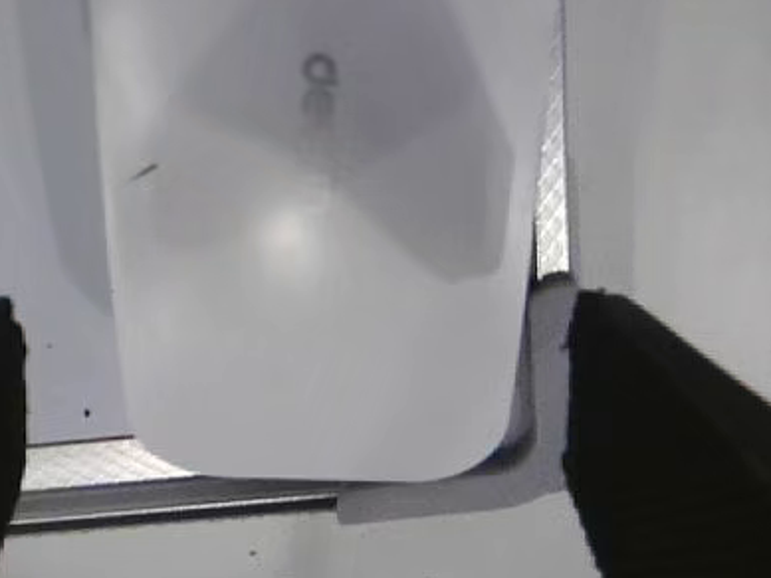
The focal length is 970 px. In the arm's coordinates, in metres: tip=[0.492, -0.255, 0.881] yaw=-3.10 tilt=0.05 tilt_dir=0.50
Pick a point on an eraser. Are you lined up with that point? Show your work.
Eraser: pixel (316, 153)
Where the gripper would land: (294, 262)
Offset right in the image ≈ 0.003 m
Offset up in the image ≈ 0.018 m
Image right, in the arm's axes = (cos(yaw), sin(yaw)) = (cos(-3.10), sin(-3.10)) = (-0.999, -0.042)
Image up, in the arm's axes = (-sin(yaw), cos(yaw)) = (0.042, -0.999)
Move = offset right * image right + offset up * image up = 0.003 * (-0.999, -0.042) + 0.018 * (0.042, -0.999) = (-0.002, -0.018) m
Target = tip + move = (0.492, -0.255) + (-0.002, -0.018) = (0.490, -0.273) m
Length of the move = sqrt((-0.002)^2 + (-0.018)^2) = 0.018 m
Lined up (within 0.02 m)? 0.018 < 0.02, so yes
